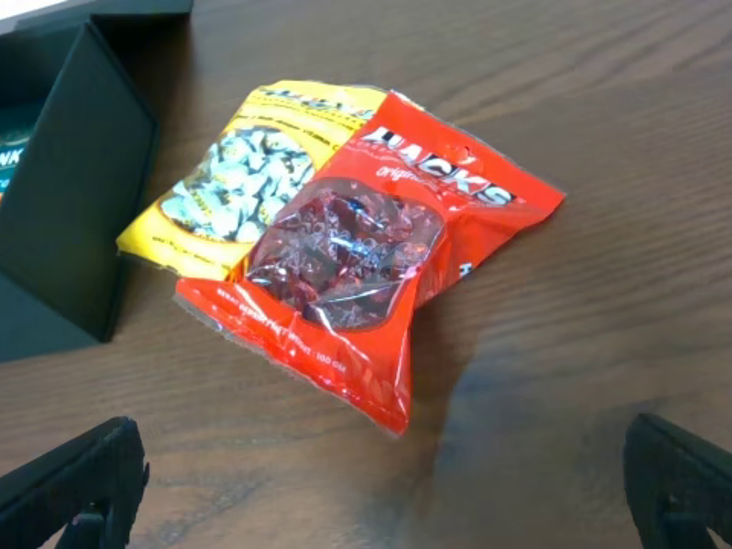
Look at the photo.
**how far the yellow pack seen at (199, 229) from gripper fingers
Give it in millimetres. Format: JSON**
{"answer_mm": 193}

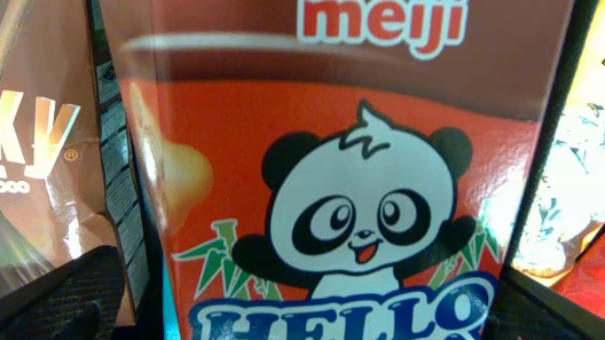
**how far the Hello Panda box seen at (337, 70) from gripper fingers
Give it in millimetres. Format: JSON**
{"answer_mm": 63}

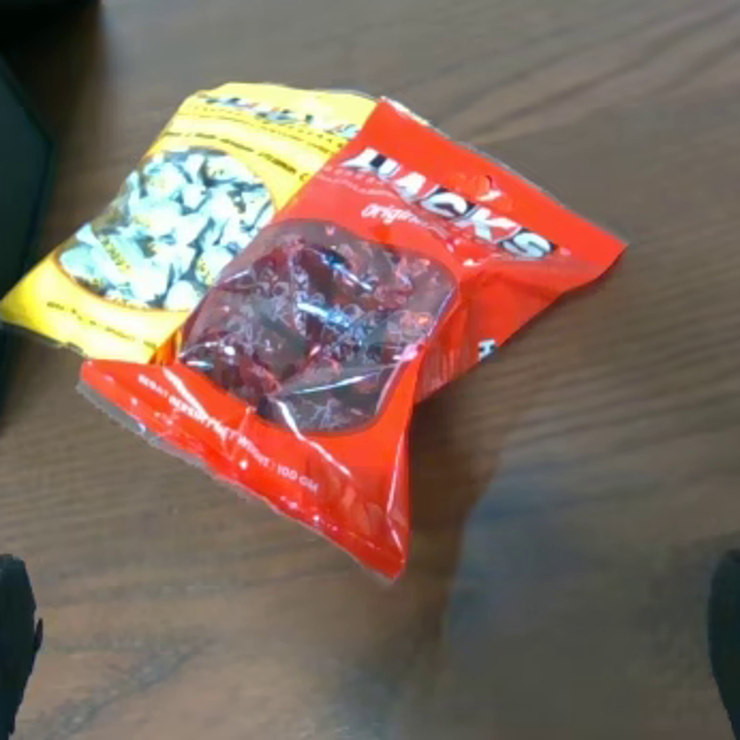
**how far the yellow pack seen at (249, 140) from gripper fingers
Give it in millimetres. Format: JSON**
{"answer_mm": 231}

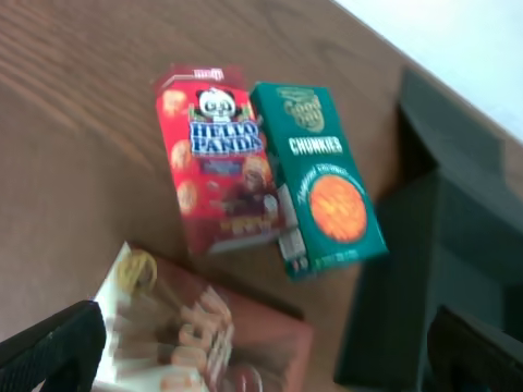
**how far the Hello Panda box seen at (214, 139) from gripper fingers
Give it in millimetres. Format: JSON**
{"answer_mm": 182}

